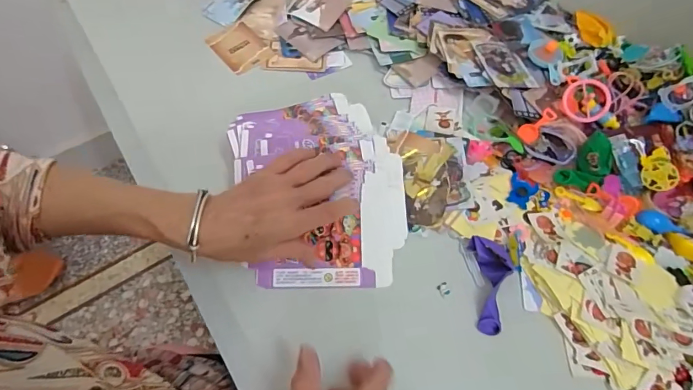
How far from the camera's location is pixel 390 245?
42.0cm

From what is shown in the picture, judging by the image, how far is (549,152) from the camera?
0.474m

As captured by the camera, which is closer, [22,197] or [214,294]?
[22,197]

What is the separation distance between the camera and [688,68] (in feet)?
1.476

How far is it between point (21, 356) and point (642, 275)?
0.484 metres

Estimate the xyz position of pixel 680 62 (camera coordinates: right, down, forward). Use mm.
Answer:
(372, -148, 453)

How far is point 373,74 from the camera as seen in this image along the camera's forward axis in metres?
0.541

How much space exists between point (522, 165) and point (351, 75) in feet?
0.803

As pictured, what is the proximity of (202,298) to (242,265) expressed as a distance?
0.047 metres

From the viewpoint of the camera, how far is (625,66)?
18.83 inches

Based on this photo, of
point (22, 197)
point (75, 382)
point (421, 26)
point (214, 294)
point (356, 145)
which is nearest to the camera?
point (75, 382)

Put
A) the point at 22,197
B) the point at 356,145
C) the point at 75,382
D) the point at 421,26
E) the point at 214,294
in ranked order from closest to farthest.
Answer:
the point at 75,382 < the point at 22,197 < the point at 214,294 < the point at 356,145 < the point at 421,26

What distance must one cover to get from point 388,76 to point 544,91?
19.2cm

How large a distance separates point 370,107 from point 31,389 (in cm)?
41.8

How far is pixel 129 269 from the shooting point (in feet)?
3.472

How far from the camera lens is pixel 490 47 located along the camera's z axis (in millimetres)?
526

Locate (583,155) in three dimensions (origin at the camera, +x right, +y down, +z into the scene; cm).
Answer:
(26.2, -4.4, 45.1)

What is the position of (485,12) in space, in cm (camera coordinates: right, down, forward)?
(19.4, -25.6, 56.6)

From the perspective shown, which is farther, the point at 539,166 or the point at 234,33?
the point at 234,33

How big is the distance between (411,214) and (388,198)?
0.032 metres

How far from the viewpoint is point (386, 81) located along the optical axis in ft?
1.747

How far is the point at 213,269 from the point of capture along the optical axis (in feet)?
1.305

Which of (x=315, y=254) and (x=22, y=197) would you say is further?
(x=315, y=254)
